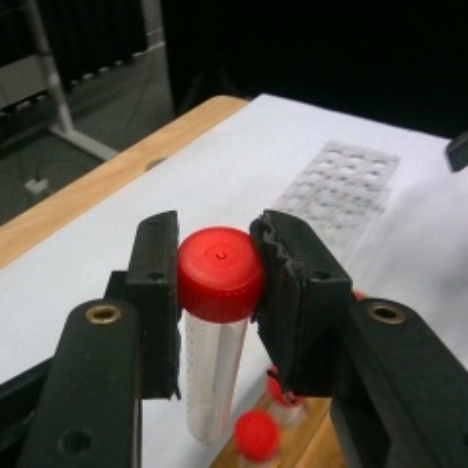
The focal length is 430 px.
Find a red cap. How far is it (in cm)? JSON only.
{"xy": [221, 268], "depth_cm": 9.2}
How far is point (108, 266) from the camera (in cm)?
46.4
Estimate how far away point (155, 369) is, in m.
0.080
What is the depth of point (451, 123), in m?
1.001
